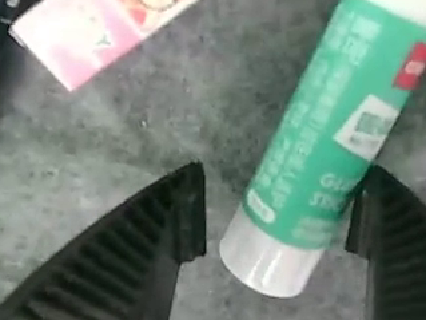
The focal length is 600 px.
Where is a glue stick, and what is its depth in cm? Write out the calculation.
Pixel: (362, 78)
Opposite edges: (308, 64), (400, 110)
Apparent size = sqrt((400 - 308)^2 + (110 - 64)^2) = 103 px
Physical size ≈ 1.9 cm
Distance = focal length * physical size / apparent size = 600 * 1.9 / 103 = 11.1 cm
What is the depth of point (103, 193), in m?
0.132
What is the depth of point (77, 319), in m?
0.086
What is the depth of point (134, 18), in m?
0.106
